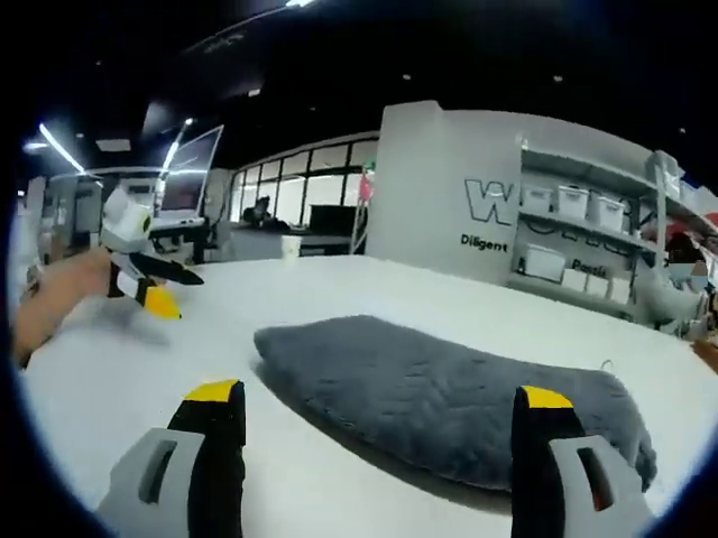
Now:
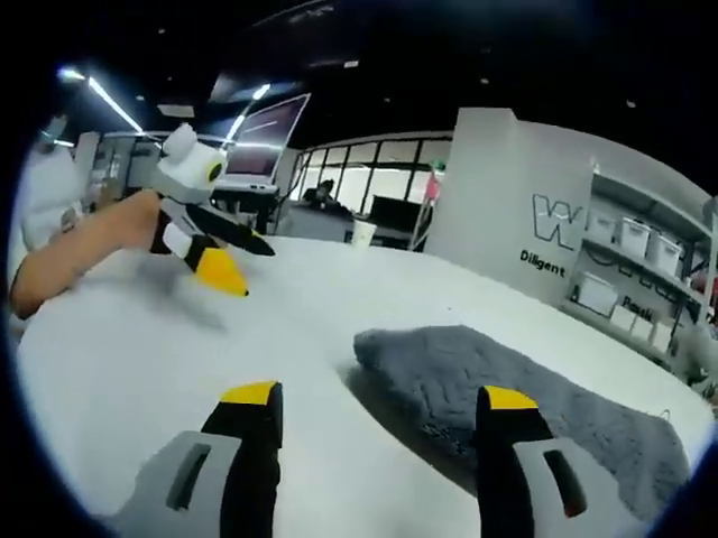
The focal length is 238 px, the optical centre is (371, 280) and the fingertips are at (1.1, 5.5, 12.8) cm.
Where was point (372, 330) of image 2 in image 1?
[270, 327]
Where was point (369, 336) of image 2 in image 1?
[265, 333]
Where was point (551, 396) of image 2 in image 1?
[439, 365]
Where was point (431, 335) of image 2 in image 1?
[324, 326]
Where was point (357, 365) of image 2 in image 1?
[259, 357]
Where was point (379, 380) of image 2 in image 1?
[272, 365]
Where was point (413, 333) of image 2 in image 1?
[307, 326]
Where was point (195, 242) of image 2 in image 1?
[141, 284]
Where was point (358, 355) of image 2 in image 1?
[258, 349]
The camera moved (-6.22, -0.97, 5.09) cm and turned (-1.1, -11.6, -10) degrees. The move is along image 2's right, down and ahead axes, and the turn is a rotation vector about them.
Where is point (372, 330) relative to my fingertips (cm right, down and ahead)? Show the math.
Match in image 1: (270, 327)
Lens distortion: too large to triangulate
Depth by eye ≈ 18.0 cm
Right of the camera = (x − centre x) × depth ÷ focal length = (372 − 371) × 18.0 ÷ 238 = 0.1 cm
Down from the camera = (y − centre y) × depth ÷ focal length = (330 − 280) × 18.0 ÷ 238 = 3.8 cm
From the fingertips = (right, down, depth) − fingertips = (0.1, 3.8, 18.0) − (1.1, 5.5, 12.8) = (-1.0, -1.7, 5.2) cm
If I closed now, would that point be between the fingertips? no
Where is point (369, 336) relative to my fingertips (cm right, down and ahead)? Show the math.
Match in image 1: (265, 333)
Lens distortion: too large to triangulate
Depth by eye ≈ 17.3 cm
Right of the camera = (x − centre x) × depth ÷ focal length = (369 − 371) × 17.3 ÷ 238 = -0.1 cm
Down from the camera = (y − centre y) × depth ÷ focal length = (336 − 280) × 17.3 ÷ 238 = 4.1 cm
From the fingertips = (right, down, depth) − fingertips = (-0.1, 4.1, 17.3) − (1.1, 5.5, 12.8) = (-1.2, -1.4, 4.5) cm
If I closed now, would that point be between the fingertips? no
